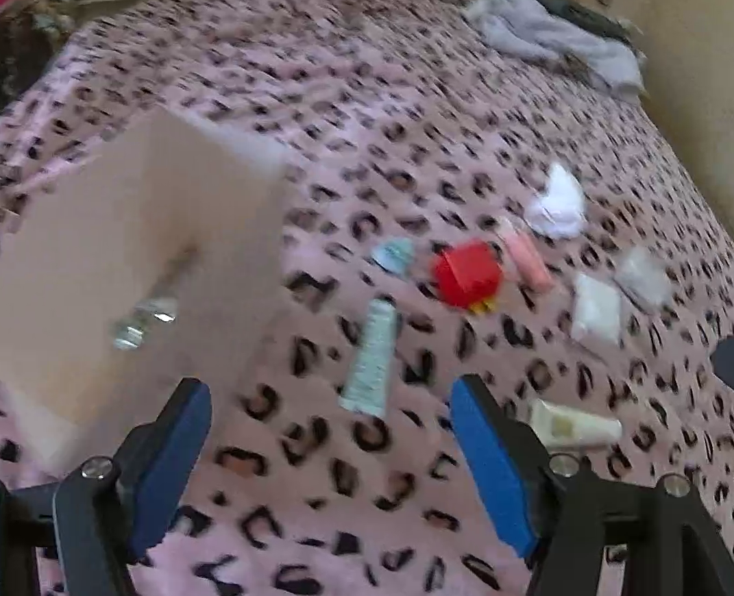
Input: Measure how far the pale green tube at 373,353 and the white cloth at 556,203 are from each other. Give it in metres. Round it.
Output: 0.32 m
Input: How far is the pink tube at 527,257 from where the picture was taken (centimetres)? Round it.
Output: 46 cm
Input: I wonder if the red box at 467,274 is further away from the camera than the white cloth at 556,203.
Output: no
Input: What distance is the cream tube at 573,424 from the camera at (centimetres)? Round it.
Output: 36 cm
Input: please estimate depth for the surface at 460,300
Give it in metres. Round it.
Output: 0.41 m
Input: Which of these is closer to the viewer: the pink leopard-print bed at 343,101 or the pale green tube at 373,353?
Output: the pale green tube
